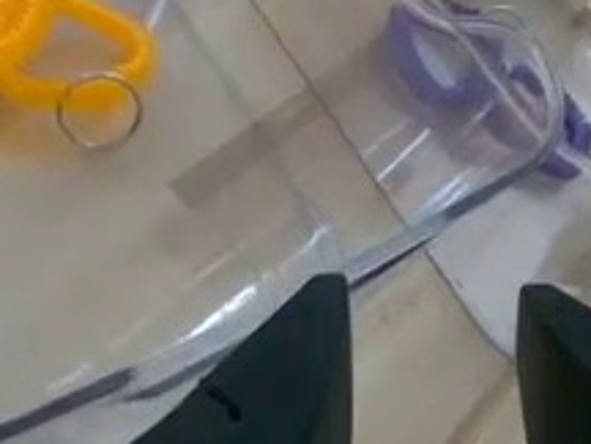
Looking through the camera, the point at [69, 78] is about 0.281m away.
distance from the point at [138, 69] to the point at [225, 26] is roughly 0.047m
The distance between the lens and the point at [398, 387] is 0.272m.
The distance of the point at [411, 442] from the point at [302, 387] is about 0.197m.
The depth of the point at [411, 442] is 0.265m.
